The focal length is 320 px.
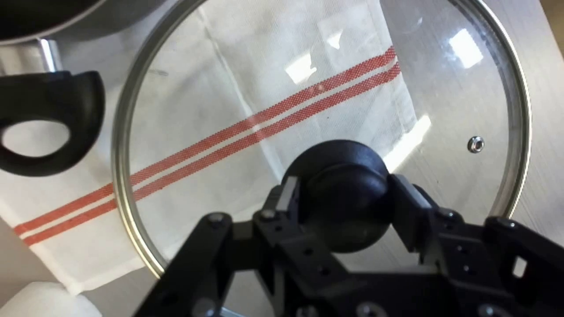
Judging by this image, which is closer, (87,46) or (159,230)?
(87,46)

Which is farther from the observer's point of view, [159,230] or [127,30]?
[159,230]

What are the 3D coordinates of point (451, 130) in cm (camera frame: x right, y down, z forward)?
(15.2, -2.6, 29.2)

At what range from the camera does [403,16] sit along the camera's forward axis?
0.261 metres

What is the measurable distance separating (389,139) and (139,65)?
0.213m

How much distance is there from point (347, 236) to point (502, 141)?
0.226 meters

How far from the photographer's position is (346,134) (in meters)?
0.291

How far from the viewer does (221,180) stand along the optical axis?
30.5 centimetres

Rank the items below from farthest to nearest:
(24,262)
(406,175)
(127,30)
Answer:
(24,262) > (406,175) > (127,30)

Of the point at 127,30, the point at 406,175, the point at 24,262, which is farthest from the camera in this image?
the point at 24,262

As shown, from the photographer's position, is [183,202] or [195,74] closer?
[195,74]

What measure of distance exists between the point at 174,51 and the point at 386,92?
18.3 cm

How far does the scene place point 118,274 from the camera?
33.7cm

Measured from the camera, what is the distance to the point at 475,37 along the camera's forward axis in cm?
26.7

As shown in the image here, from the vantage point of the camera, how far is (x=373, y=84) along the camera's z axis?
0.277 meters

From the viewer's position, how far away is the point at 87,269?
0.335 metres

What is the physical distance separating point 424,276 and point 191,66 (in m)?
0.241

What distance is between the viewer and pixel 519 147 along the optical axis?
0.660 feet

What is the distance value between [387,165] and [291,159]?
9.0cm

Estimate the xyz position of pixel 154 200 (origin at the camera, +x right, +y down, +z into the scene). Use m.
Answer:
(-0.123, 0.039, 0.310)

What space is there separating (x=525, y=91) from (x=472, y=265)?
0.149 meters

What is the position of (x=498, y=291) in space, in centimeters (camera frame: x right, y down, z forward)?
(5.6, 3.4, 8.4)

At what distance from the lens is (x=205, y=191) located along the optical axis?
30.8cm
